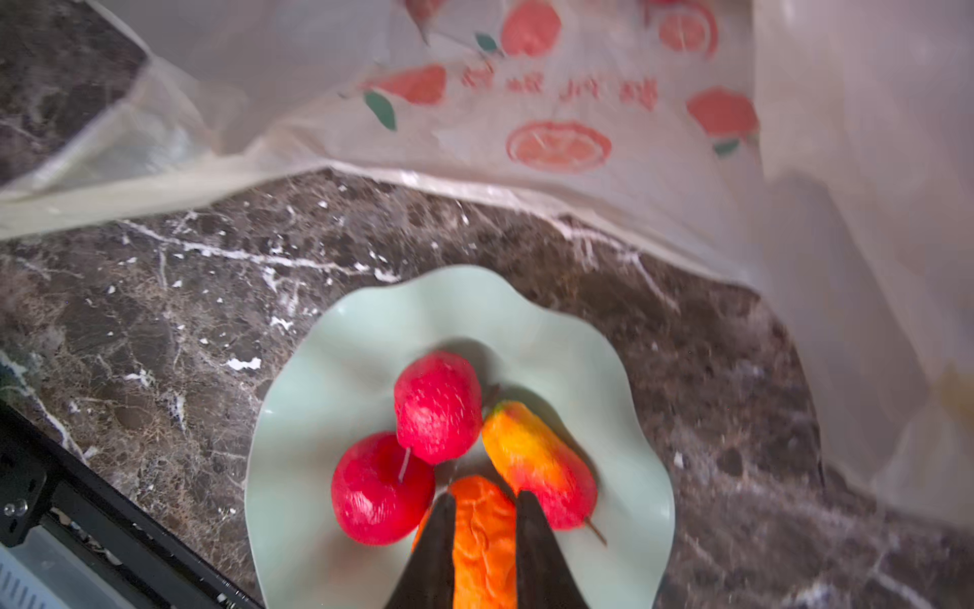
- Tell me the distance between the elongated red-yellow fruit at column 535, row 462 and the dark red fruit at column 380, row 506.
- roughly 8.9 cm
- Looking at the elongated red-yellow fruit at column 535, row 462, how wide is it?
- roughly 3.7 cm
- Along the viewing direction, how far away is the elongated red-yellow fruit at column 535, row 462?
- roughly 19.0 cm
